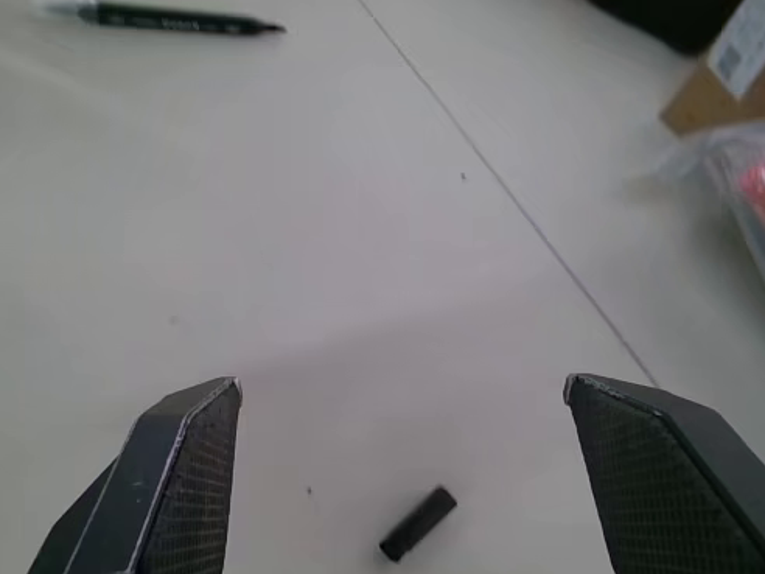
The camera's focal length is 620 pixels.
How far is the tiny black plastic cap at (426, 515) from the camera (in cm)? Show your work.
True span ≈ 2.9 cm
Opposite edges: (386, 556), (449, 493)
Span in the image = √((449 - 386)² + (556 - 493)²) = 89 px
Depth = focal length × true span / span in the image = 620 × 2.9 / 89 = 20.2 cm
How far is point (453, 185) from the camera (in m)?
0.306
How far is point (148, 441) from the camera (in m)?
0.072
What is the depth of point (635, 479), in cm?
7.9
